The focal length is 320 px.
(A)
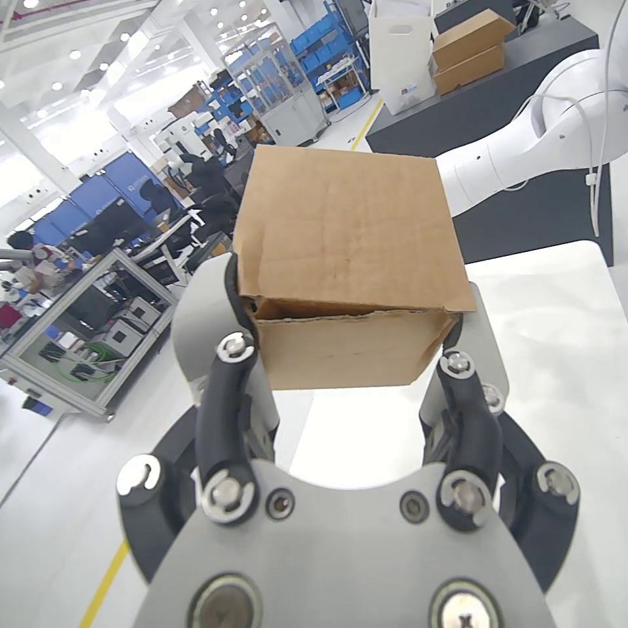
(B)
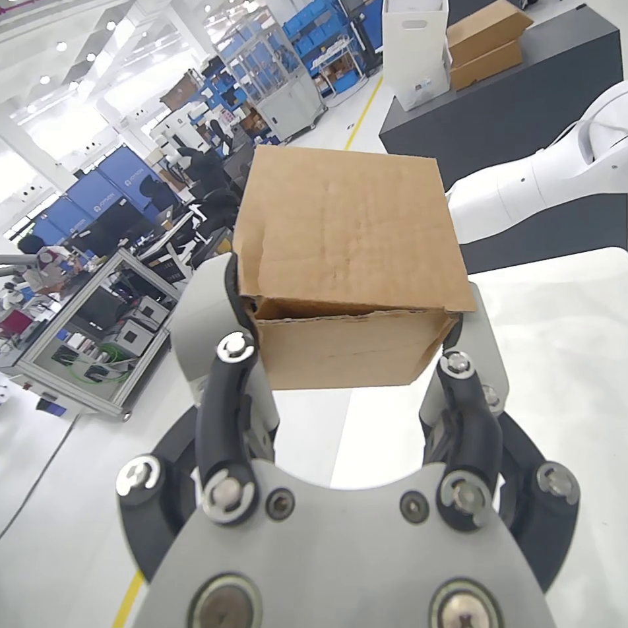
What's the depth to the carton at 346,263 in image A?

The carton at 346,263 in image A has a depth from the camera of 0.107 metres.

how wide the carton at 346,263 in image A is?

The width across the carton at 346,263 in image A works out to 0.078 metres.

